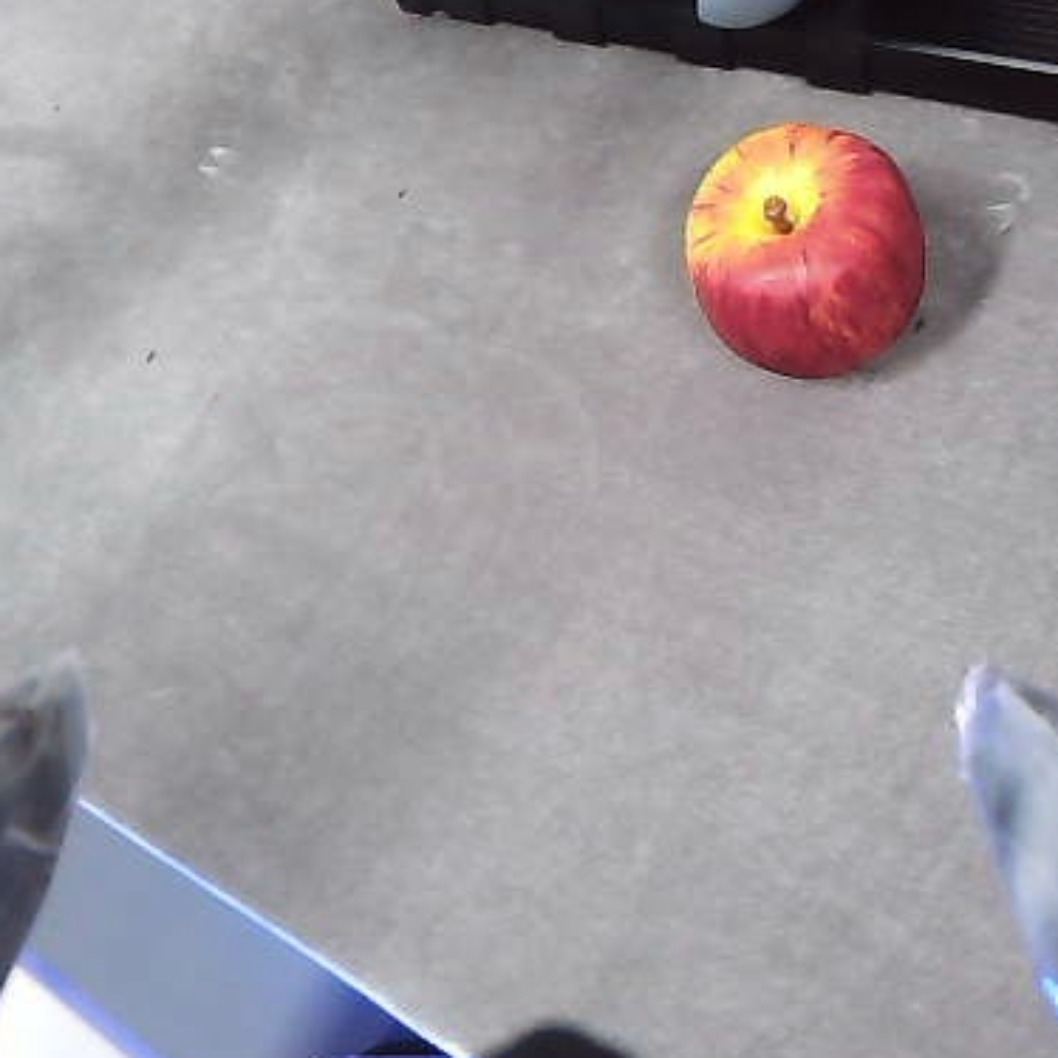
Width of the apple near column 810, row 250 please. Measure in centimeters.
Approximately 7.0 cm.
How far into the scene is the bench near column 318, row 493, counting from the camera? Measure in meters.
Somewhere near 0.455 m.
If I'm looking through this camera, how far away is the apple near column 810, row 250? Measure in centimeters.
Roughly 35.7 cm from the viewpoint.
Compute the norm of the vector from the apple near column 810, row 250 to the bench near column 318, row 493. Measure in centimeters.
Roughly 19.6 cm in a straight line.
